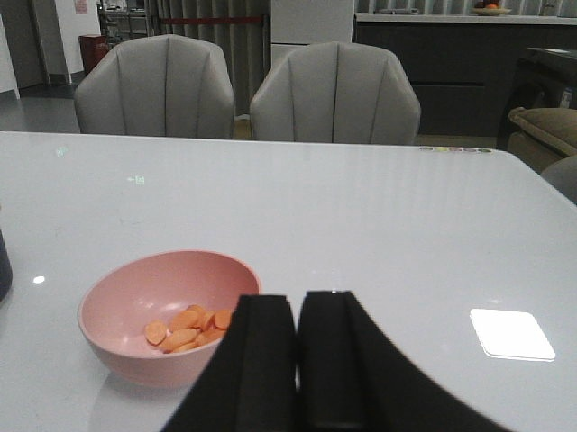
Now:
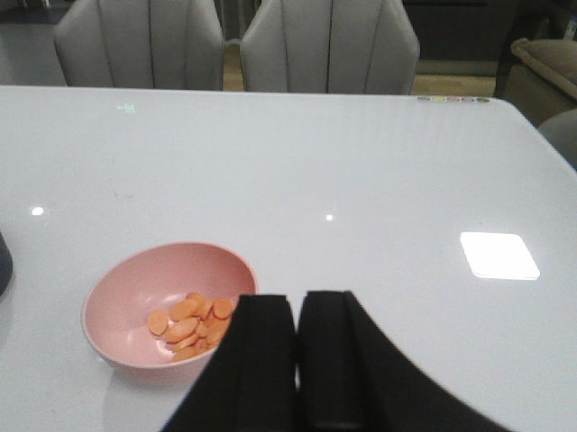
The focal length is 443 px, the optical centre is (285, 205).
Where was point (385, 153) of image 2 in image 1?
[389, 192]
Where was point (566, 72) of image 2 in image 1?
[564, 136]
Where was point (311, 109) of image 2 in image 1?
[317, 155]
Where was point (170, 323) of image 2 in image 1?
[169, 333]
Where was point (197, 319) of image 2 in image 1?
[197, 331]
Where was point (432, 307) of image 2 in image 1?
[441, 327]
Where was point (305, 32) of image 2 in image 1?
[311, 95]
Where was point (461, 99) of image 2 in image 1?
[462, 149]
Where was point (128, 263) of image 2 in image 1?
[130, 267]
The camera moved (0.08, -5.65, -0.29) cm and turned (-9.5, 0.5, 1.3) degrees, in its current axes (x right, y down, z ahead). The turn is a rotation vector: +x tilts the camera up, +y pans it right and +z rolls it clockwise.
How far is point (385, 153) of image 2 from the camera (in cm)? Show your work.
Match in image 1: (389, 192)
Lens distortion: small
Corrected for the turn = (389, 192) rotated by (9.5, -0.5, -1.3) degrees = (386, 115)
Parallax in y = 115 - 153 = -38 px
Pixels from centre = 115 - 205 = -90 px
Depth = (focal length * move down - pixels from centre * move ahead) / parallax = (443 * (-5.65) - (-90) * (-0.29)) / (-38) = (-2502.95 - 26.1) / (-38) = -2529.05 / (-38) = 66.6 cm
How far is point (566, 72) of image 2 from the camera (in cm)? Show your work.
Match in image 1: (564, 136)
Lens distortion: small
Corrected for the turn = (564, 136) rotated by (9.5, -0.5, -1.3) degrees = (568, 52)
Parallax in y = 52 - 72 = -20 px
Pixels from centre = 52 - 205 = -153 px
Depth = (focal length * move down - pixels from centre * move ahead) / parallax = (443 * (-5.65) - (-153) * (-0.29)) / (-20) = (-2502.95 - 44.37) / (-20) = -2547.32 / (-20) = 127.4 cm
